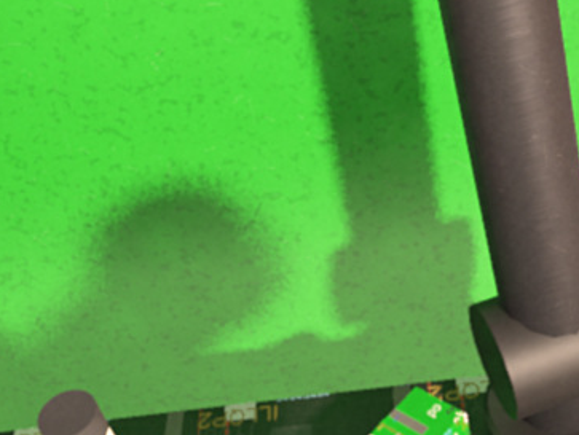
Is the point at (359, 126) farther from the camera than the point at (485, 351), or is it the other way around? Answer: The point at (359, 126).
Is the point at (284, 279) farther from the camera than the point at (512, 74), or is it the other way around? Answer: The point at (284, 279).
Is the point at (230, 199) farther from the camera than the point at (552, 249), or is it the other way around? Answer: The point at (230, 199).
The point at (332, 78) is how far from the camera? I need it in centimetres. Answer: About 84.1cm.
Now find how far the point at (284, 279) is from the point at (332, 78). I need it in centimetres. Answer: About 21.8cm.
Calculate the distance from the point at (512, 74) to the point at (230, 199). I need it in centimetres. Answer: About 36.2cm.
